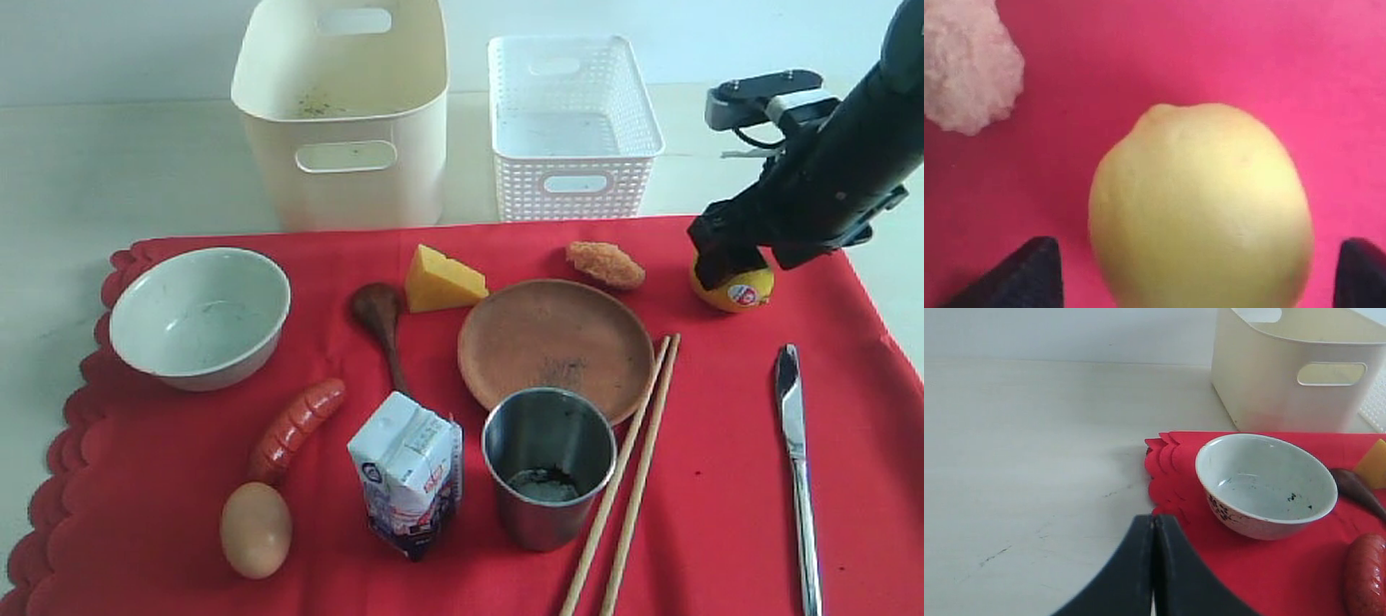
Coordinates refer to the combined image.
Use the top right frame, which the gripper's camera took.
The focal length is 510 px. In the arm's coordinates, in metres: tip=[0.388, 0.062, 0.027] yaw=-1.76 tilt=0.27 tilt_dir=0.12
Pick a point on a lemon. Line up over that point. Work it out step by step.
Lemon: at (1199, 215)
Spot straight below the gripper: (1203, 275)
Offset right in the picture ≈ -0.001 m
Offset up in the picture ≈ 0.017 m
Picture right, in the arm's axes = (cos(yaw), sin(yaw)) = (cos(-1.76), sin(-1.76)) = (-0.188, -0.982)
Picture up, in the arm's axes = (-sin(yaw), cos(yaw)) = (0.982, -0.188)
Move = offset right × picture right + offset up × picture up = -0.001 × (-0.188, -0.982) + 0.017 × (0.982, -0.188) = (0.017, -0.002) m
New position = tip + move = (0.388, 0.062) + (0.017, -0.002) = (0.405, 0.060) m
Distance to move = √(0.017² + (-0.002)²) = 0.017 m
Lined up to begin with (within 0.02 m)? 0.017 < 0.02, so yes
